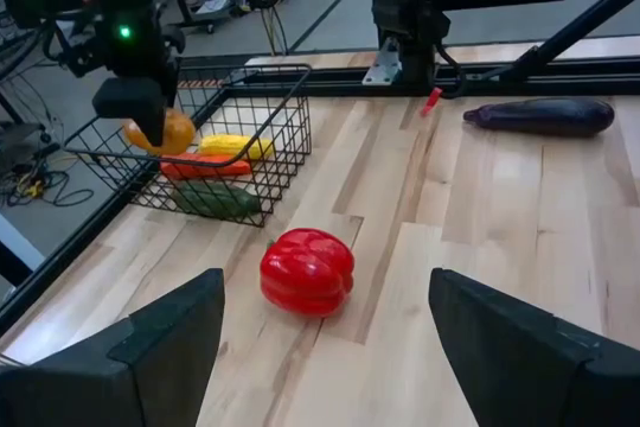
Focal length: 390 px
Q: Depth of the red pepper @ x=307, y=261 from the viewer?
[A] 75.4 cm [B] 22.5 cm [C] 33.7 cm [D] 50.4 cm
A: [C] 33.7 cm
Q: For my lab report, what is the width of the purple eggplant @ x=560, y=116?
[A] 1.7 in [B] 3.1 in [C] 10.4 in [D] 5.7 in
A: [A] 1.7 in
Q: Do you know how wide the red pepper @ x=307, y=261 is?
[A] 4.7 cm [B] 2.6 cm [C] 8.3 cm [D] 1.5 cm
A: [C] 8.3 cm
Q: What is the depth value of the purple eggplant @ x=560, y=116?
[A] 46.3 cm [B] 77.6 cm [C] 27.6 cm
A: [A] 46.3 cm
